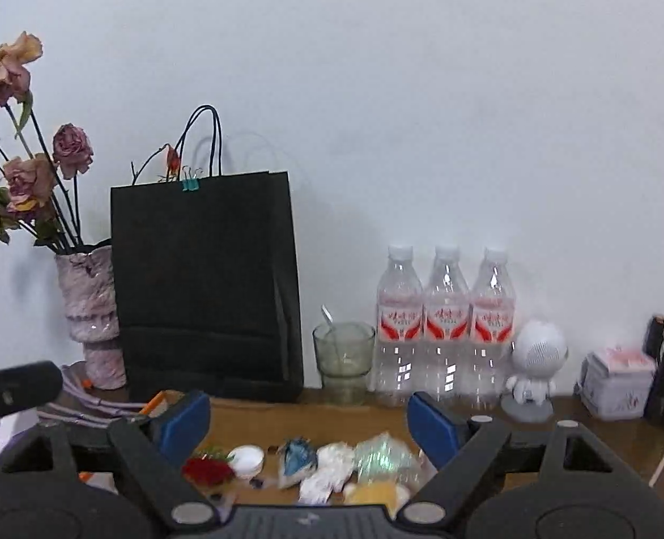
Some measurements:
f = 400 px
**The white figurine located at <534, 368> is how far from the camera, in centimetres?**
approximately 47.4 cm

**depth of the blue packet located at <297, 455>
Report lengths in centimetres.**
approximately 39.1 cm

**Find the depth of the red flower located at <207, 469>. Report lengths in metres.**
approximately 0.367 m

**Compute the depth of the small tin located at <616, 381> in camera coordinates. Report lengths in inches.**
approximately 17.4 in

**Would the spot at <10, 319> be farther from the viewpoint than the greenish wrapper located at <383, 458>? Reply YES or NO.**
YES

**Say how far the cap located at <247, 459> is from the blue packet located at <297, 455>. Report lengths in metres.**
approximately 0.060 m

